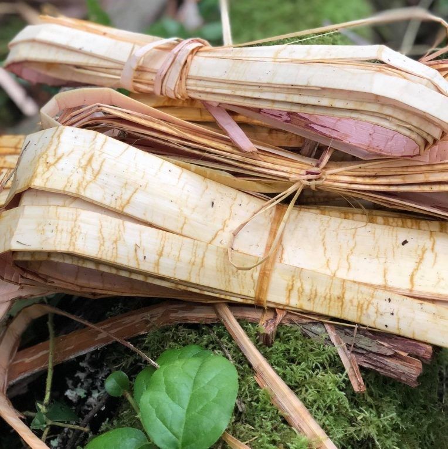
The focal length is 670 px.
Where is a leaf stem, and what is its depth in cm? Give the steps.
Pixel: (48, 375)
Endpoints: (44, 442), (52, 314)
Span in pixels = sqrt((52 - 44)**2 + (442 - 314)**2) = 128 px
Physical span ~ 6.2 cm
Depth = focal length * physical span / span in pixels = 670 * 6.2 / 128 = 32.5 cm
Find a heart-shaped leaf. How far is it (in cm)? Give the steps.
Pixel: (182, 354)
Endpoints: (157, 358), (210, 351)
Span in pixels = sqrt((210 - 157)**2 + (358 - 351)**2) = 53 px
Physical span ~ 2.4 cm
Depth = focal length * physical span / span in pixels = 670 * 2.4 / 53 = 30.3 cm
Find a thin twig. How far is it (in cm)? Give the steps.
Pixel: (103, 331)
Endpoints: (44, 304), (158, 366)
Span in pixels = sqrt((158 - 44)**2 + (366 - 304)**2) = 130 px
Physical span ~ 6.3 cm
Depth = focal length * physical span / span in pixels = 670 * 6.3 / 130 = 32.5 cm
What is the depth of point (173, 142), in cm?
31.9
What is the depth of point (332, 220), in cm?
31.6
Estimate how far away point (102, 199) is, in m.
0.298
